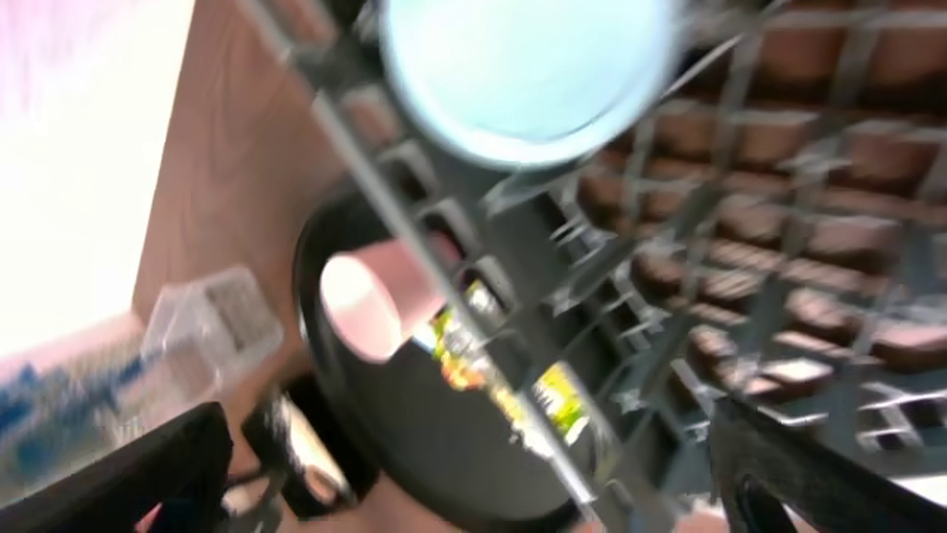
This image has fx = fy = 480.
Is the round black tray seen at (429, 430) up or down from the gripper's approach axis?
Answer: Down
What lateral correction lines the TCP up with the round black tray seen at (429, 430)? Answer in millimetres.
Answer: Left: 42 millimetres
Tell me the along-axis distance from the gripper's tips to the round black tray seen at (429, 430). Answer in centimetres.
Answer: 30.3 centimetres
